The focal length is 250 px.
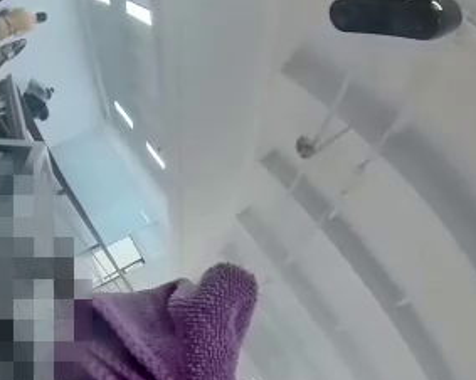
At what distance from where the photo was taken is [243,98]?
3.25 m

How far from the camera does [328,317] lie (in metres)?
4.18

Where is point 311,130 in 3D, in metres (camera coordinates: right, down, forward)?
(0.924, -0.763, 3.271)

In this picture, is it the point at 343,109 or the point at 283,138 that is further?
the point at 283,138

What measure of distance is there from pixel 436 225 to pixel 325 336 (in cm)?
295.5

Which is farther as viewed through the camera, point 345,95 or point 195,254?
point 195,254

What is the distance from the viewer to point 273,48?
2.87 m

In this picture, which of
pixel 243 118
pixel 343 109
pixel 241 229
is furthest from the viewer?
pixel 241 229

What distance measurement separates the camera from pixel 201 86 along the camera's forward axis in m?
2.83

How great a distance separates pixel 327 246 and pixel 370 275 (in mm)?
788

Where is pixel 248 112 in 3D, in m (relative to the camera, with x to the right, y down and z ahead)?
(0.141, -1.036, 3.456)

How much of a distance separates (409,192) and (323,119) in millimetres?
1228

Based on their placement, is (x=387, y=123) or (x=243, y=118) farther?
(x=243, y=118)

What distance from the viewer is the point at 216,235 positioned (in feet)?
18.35

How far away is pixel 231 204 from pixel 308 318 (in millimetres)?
2680

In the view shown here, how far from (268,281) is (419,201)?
141.38 inches

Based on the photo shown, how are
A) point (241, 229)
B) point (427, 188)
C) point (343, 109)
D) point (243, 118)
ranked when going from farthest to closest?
1. point (241, 229)
2. point (243, 118)
3. point (343, 109)
4. point (427, 188)

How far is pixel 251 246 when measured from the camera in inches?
206.04

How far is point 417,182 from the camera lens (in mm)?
2287

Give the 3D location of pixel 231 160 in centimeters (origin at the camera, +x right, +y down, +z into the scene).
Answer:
(-10.1, -46.0, 404.2)

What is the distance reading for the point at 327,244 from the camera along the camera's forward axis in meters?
3.77

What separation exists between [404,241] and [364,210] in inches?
24.09

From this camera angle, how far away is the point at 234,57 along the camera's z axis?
109.13 inches
